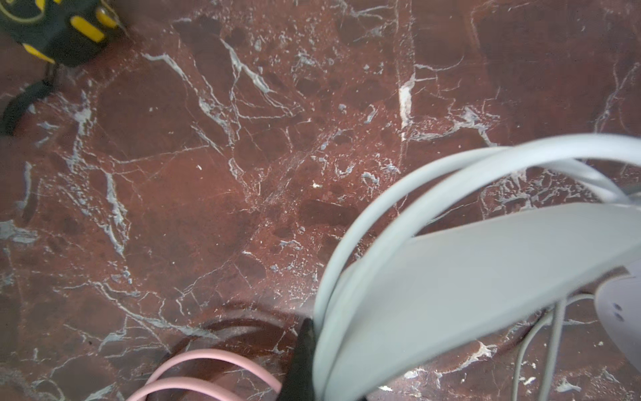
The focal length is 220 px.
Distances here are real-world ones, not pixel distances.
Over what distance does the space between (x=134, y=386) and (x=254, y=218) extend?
0.178 meters

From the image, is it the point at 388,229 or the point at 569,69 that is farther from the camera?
the point at 569,69

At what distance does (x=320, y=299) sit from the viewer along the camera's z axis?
0.084m

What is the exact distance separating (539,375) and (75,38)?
18.83 inches

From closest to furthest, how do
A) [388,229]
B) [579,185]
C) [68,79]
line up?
[388,229] < [68,79] < [579,185]

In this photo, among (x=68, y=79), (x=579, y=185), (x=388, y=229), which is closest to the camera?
(x=388, y=229)

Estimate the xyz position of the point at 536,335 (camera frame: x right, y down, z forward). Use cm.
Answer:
(20.8, 12.1, 21.6)

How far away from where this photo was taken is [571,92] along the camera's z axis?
20.5cm

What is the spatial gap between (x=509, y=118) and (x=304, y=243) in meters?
0.213

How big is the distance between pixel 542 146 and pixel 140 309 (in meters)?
0.279

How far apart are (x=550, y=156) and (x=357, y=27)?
0.185 m

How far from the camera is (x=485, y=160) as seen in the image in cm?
6.3

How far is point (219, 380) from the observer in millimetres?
204

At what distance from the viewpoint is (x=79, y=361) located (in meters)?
0.198

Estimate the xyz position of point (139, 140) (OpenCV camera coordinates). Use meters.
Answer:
(-0.153, -0.047, 0.190)

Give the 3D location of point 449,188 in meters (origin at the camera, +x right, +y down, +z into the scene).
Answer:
(0.036, -0.003, 0.062)

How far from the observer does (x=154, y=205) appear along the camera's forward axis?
0.635 feet

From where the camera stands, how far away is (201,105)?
0.191 m

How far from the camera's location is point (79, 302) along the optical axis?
0.640ft

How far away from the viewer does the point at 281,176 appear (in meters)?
0.197

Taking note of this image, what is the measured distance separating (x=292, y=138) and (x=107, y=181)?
0.527ft

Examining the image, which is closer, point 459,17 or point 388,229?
point 388,229
